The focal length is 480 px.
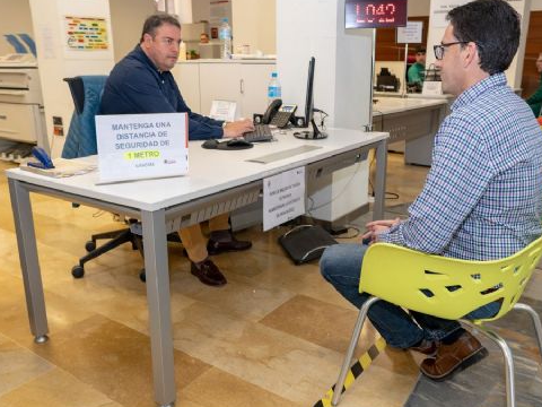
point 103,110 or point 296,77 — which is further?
point 296,77

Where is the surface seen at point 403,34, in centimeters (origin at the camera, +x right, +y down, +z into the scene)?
(125, -159, 455)

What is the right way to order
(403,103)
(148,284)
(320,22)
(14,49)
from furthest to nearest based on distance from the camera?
1. (14,49)
2. (403,103)
3. (320,22)
4. (148,284)

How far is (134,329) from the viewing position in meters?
2.10

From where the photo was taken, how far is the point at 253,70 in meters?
3.51

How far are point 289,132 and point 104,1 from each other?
2404mm

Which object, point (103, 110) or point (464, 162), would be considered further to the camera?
point (103, 110)

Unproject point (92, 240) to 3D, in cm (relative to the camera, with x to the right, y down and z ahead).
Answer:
(-107, 22, 292)

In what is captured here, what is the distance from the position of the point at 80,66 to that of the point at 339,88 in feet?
7.56

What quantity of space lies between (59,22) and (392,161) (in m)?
3.61

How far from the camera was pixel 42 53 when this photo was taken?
4134 millimetres

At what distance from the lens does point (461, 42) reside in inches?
51.8

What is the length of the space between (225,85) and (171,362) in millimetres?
2583

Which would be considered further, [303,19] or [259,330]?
[303,19]

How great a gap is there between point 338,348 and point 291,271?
769mm

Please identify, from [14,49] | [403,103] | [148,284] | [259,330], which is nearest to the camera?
[148,284]

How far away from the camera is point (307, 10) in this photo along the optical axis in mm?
2951

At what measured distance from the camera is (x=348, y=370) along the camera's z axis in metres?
1.66

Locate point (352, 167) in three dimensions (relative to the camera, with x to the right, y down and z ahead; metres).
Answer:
(0.57, -0.25, 3.36)

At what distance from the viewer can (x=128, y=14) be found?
850 centimetres

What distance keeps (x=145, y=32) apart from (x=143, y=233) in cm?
134

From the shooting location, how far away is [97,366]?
1.84 m

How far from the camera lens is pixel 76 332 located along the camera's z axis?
6.81 ft
